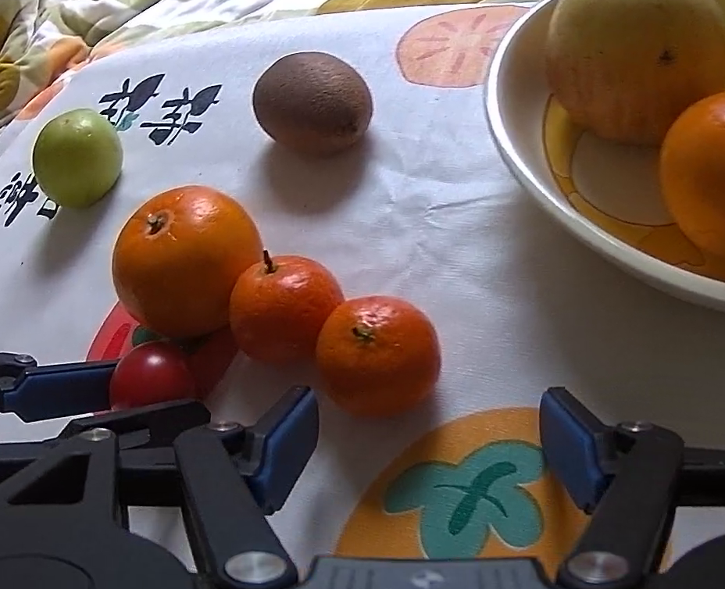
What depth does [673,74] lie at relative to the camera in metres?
0.16

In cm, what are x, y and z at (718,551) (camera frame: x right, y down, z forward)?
(4.0, 3.1, 5.3)

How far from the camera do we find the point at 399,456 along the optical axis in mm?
170

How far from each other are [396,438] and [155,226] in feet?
0.36

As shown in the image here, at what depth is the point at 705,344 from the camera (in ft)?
0.51

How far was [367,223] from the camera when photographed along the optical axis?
22.6 cm

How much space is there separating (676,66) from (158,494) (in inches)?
7.25

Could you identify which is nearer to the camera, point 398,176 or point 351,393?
point 351,393

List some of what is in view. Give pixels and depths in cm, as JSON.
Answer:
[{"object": "tangerine", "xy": [376, 355], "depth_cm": 15.9}]

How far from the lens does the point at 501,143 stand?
177mm

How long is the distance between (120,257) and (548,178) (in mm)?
156

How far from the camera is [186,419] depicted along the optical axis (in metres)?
0.18

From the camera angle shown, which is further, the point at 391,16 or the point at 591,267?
the point at 391,16

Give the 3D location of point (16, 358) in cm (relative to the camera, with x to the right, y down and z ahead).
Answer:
(-12.2, 2.4, 17.8)

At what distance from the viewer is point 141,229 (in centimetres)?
19.9

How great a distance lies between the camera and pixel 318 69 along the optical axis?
243 mm

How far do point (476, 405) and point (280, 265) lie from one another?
0.08 meters

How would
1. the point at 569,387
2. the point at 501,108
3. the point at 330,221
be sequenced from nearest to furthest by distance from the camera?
the point at 569,387 < the point at 501,108 < the point at 330,221
